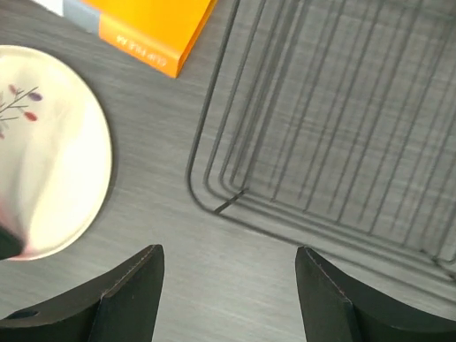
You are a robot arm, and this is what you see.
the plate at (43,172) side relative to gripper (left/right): Left.
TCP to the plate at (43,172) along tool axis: 0.170 m.
